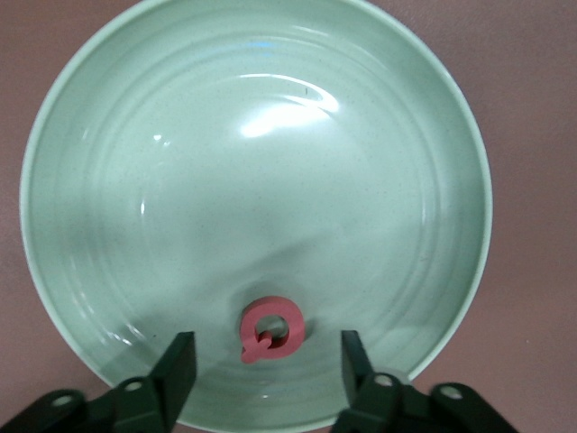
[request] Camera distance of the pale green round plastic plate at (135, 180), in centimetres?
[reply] Approximately 16.2cm.
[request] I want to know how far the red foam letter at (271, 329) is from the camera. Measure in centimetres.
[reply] 17.9cm or so.
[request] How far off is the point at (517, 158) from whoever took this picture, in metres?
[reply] It's about 0.172m away.
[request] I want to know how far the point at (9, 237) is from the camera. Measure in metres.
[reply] 0.169m, roughly.
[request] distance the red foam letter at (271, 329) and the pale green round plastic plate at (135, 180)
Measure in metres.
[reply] The distance is about 0.099m.
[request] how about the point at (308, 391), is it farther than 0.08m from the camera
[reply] Yes
